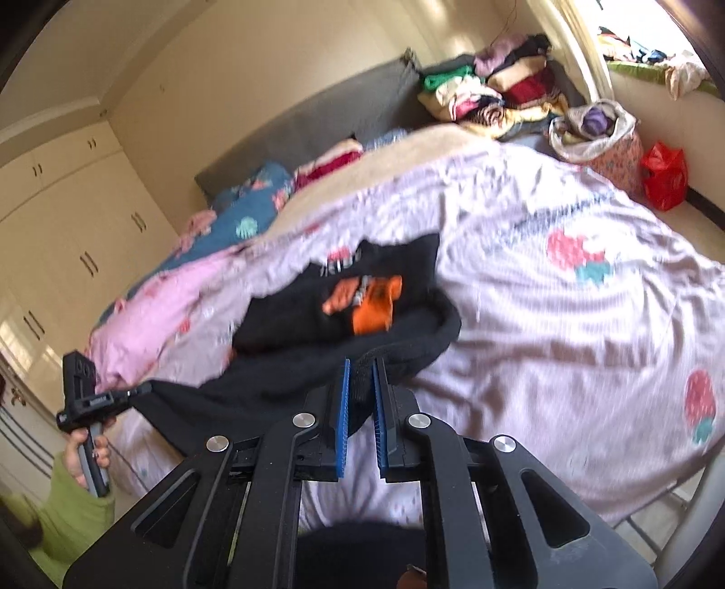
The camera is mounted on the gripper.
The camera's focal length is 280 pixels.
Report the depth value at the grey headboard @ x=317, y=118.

182.4 centimetres.

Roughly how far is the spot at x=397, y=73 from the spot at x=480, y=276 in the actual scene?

206.4 centimetres.

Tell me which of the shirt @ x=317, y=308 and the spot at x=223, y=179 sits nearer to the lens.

The shirt @ x=317, y=308.

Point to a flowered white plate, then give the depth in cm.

No flowered white plate in view.

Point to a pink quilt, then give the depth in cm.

x=150, y=313, 78.7 centimetres

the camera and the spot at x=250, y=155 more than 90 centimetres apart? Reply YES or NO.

YES.

